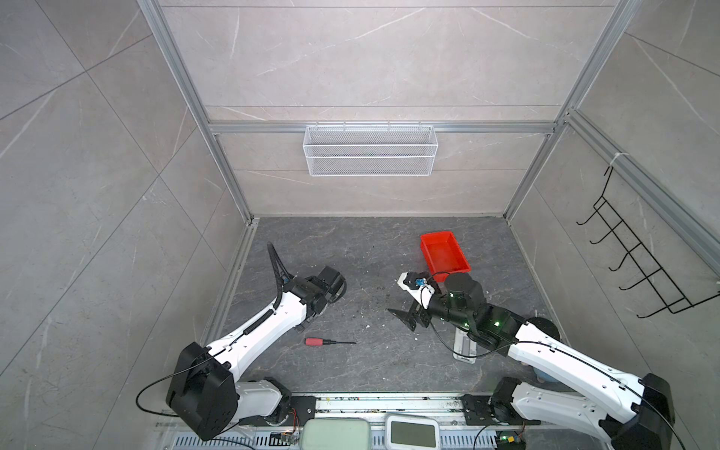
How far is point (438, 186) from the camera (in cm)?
114.9
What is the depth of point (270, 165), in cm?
107.0
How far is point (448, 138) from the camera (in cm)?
99.2
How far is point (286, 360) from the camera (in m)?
0.841
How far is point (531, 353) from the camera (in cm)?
48.9
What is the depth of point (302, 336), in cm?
88.6
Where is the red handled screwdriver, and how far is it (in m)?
(309, 341), 0.858 m
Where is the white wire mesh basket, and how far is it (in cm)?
(403, 151), 91.2 cm
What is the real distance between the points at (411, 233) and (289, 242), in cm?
51.8
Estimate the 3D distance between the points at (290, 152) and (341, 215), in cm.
35.7
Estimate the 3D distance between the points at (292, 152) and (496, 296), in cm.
91.7
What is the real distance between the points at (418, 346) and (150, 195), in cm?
87.3
